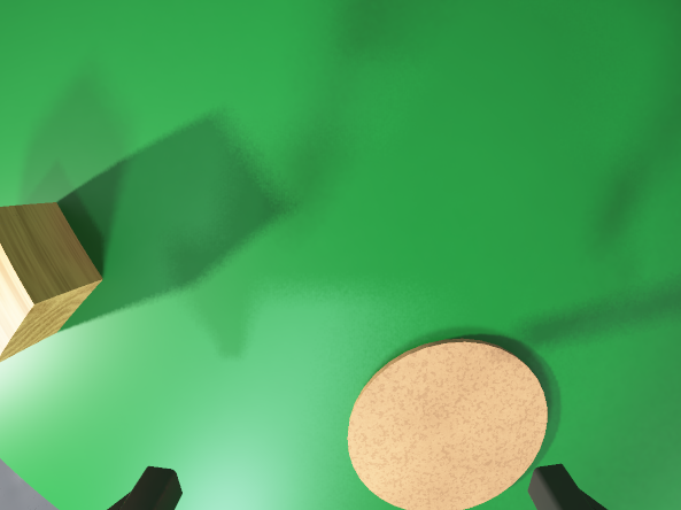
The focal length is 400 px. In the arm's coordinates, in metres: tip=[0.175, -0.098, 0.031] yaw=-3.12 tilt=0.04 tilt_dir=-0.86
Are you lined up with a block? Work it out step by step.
Block: at (21, 277)
Going straight down, the gripper lands at: (358, 403)
Error right in the image ≈ -0.115 m
Error up in the image ≈ 0.059 m
Image right, in the arm's axes = (cos(yaw), sin(yaw)) = (cos(-3.12), sin(-3.12)) = (-1.000, -0.022)
Image up, in the arm's axes = (-sin(yaw), cos(yaw)) = (0.022, -1.000)
Move = error right × image right + error up × image up = -0.115 × (-1.000, -0.022) + 0.059 × (0.022, -1.000) = (0.116, -0.056) m
Goal = tip + move = (0.175, -0.098) + (0.116, -0.056) = (0.291, -0.154) m
Distance to move = √(0.116² + (-0.056)²) = 0.129 m
Lined up (within 0.02 m)? 0.129 ≥ 0.02, so no
